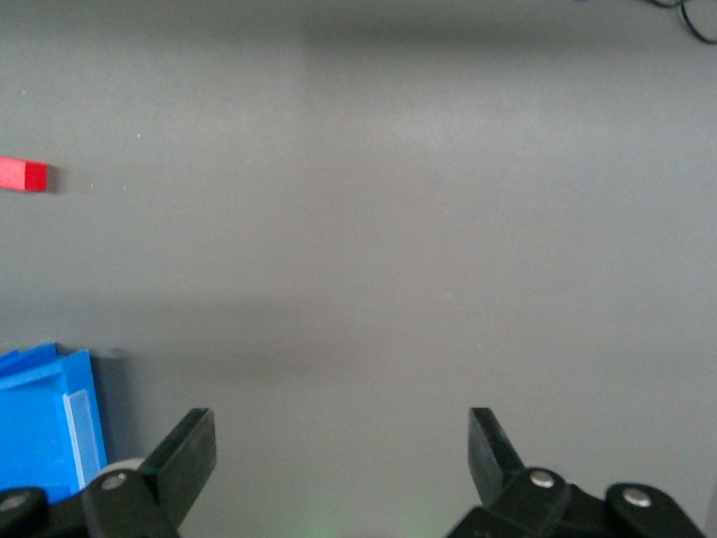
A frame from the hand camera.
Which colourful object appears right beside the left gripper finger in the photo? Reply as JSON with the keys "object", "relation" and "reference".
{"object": "blue plastic bin", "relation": "next to", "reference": "left gripper finger"}
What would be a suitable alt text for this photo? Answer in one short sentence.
An open black gripper over a mostly bare grey surface, with a red block and a blue bin at the left edge.
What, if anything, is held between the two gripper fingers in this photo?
Nothing, the gripper is empty.
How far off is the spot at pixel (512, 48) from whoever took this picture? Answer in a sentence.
The camera sees the spot at pixel (512, 48) at a depth of 52.9 centimetres.
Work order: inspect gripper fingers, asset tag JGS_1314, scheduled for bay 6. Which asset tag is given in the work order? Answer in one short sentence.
The asset tag is JGS_1314.
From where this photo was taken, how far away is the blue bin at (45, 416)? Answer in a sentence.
As far as I can tell, the blue bin at (45, 416) is 61.2 centimetres from the camera.
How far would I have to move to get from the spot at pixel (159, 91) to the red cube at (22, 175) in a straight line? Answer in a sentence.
The actual distance between the spot at pixel (159, 91) and the red cube at (22, 175) is close to 19.6 centimetres.
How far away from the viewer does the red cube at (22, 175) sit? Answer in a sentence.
The red cube at (22, 175) is at a depth of 52.8 centimetres.
